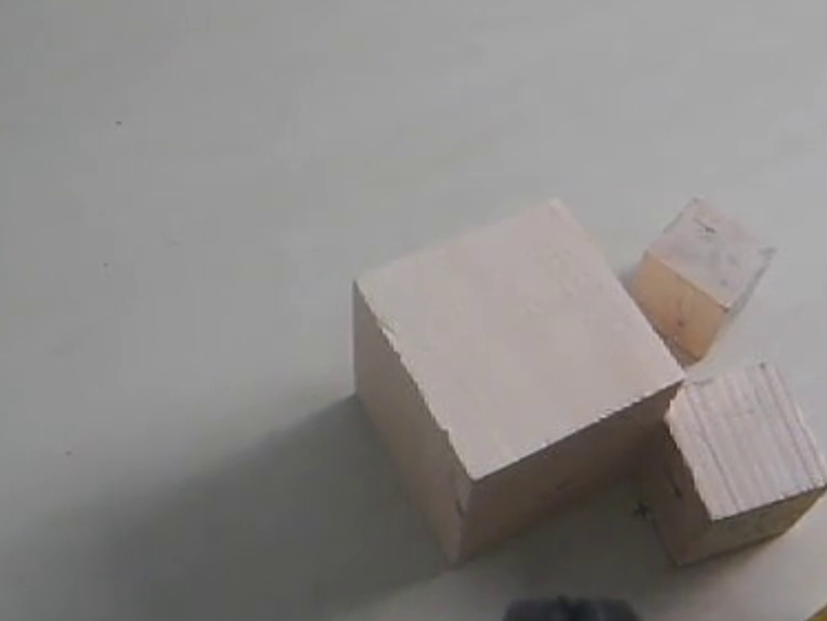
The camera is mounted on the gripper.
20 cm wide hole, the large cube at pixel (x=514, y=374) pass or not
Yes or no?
Yes

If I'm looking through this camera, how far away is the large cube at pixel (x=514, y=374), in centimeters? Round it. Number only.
34

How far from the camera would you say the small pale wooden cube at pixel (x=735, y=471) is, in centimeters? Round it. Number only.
37

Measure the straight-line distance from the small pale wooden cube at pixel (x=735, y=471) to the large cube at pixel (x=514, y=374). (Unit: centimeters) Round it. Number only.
9

